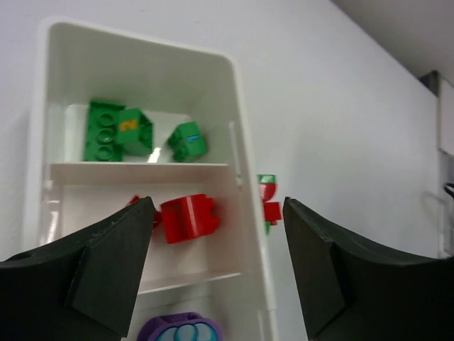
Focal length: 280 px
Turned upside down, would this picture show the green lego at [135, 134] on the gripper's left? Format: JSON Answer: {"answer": "no"}
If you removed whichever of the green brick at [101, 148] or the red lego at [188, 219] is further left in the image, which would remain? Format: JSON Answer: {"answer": "the red lego"}
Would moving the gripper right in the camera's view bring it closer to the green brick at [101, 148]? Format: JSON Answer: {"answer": "no"}
